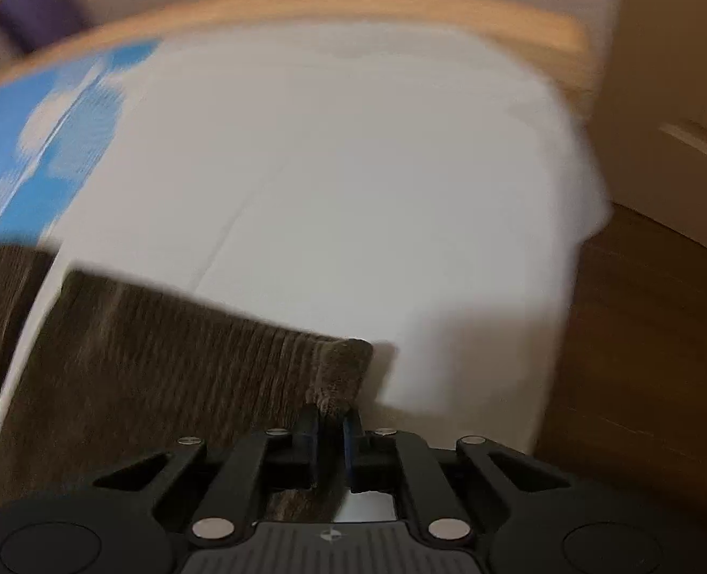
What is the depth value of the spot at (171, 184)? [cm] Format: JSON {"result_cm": 27.0}
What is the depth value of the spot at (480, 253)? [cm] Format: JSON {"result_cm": 20.5}
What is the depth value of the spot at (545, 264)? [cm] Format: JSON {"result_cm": 19.8}
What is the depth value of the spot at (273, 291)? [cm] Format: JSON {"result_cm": 21.3}
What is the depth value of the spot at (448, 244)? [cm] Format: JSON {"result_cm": 21.0}
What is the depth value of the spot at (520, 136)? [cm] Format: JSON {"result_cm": 24.2}
